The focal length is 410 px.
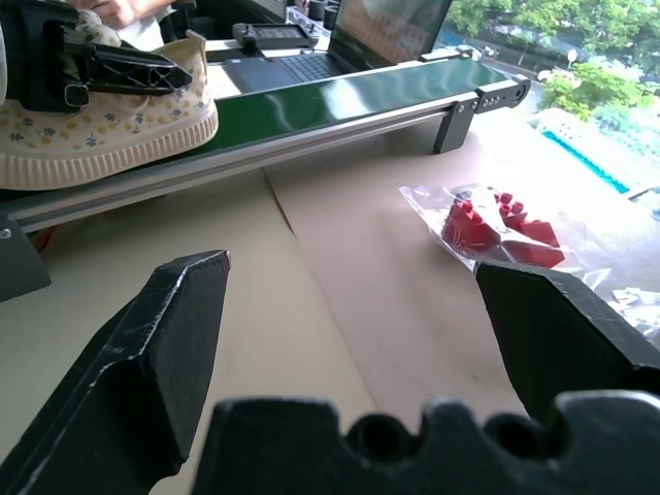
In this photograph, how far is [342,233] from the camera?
1.195ft

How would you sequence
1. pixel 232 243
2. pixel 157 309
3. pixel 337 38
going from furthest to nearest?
pixel 337 38, pixel 232 243, pixel 157 309

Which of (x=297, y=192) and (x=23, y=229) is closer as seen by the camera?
(x=23, y=229)

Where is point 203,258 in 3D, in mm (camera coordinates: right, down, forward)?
(-26, 2, 87)

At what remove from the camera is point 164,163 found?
30.5 centimetres

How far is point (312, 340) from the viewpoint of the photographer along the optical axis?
0.907 ft

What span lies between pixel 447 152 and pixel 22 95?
0.409m

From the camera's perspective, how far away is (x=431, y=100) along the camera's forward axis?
0.437m

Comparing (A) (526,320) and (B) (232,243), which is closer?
(A) (526,320)

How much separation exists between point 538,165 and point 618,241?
0.134 m

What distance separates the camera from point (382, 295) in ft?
1.042

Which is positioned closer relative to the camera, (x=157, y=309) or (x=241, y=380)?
(x=157, y=309)

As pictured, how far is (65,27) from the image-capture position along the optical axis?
228 millimetres

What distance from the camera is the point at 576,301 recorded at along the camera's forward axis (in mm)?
68

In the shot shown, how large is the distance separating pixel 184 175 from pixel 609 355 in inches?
11.91

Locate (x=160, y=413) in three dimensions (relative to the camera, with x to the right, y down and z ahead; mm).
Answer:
(-25, 25, 61)

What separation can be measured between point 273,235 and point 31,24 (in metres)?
0.209

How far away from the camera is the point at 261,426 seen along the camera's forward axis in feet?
0.152

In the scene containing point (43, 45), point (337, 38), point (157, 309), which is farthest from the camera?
point (337, 38)

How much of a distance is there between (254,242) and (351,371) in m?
0.139

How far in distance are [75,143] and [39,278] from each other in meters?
0.098

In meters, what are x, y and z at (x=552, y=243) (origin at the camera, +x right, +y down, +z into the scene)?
(0.187, -0.002, 0.337)

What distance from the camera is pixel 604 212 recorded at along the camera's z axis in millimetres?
421
